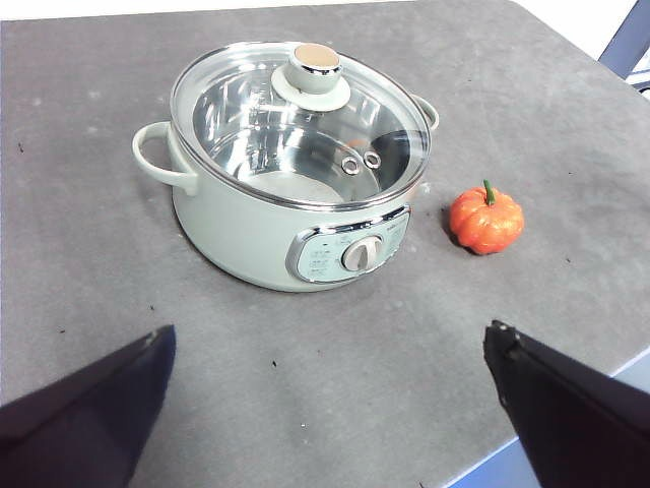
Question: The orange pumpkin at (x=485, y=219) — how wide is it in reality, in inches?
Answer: 3.1 inches

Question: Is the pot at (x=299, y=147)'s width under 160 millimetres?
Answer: No

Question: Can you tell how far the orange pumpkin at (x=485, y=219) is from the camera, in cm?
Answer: 52.0 centimetres

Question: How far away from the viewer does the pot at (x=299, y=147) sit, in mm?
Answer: 532 millimetres

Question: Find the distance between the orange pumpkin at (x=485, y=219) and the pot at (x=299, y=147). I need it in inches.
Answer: 9.0 inches

